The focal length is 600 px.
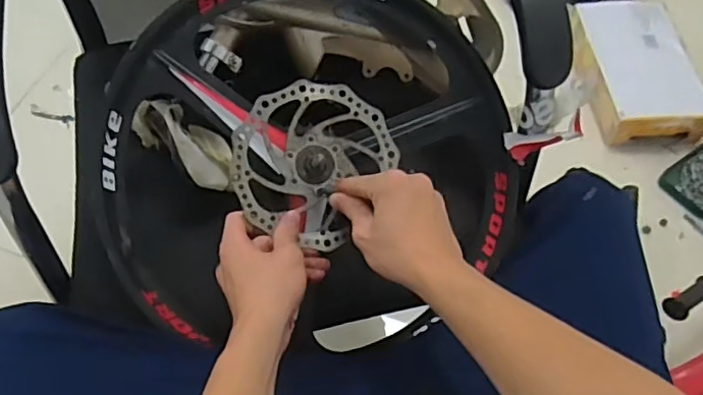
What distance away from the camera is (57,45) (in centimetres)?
132.9

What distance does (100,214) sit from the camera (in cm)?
55.7

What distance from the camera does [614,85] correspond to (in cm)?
135.0

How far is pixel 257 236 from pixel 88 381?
7.75 inches

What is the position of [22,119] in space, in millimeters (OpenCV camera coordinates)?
(-734, -173, 1305)

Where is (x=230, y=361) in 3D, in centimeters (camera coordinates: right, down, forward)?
(-8.4, 11.4, 40.5)

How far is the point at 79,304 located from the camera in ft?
1.872

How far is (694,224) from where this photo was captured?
1223 mm

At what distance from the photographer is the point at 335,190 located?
1.740ft

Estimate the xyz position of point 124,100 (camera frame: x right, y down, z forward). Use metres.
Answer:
(-0.222, -0.094, 0.578)

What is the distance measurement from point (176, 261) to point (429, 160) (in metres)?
0.287

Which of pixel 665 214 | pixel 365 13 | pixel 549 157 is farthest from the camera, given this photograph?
pixel 549 157

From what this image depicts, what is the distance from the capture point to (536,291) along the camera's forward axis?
0.590 metres

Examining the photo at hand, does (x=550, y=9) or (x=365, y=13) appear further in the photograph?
(x=365, y=13)

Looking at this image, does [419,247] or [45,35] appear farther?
[45,35]

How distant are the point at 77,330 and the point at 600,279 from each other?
0.509 m

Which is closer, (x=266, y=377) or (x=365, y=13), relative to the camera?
(x=266, y=377)

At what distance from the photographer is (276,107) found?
21.84 inches

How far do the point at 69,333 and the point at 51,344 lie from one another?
18 millimetres

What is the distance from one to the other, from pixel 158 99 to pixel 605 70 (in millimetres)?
1078

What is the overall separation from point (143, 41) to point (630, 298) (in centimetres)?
53.9

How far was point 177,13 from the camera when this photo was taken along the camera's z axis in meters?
0.588

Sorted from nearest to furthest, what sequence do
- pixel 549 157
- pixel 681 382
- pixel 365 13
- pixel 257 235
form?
pixel 257 235 → pixel 365 13 → pixel 681 382 → pixel 549 157
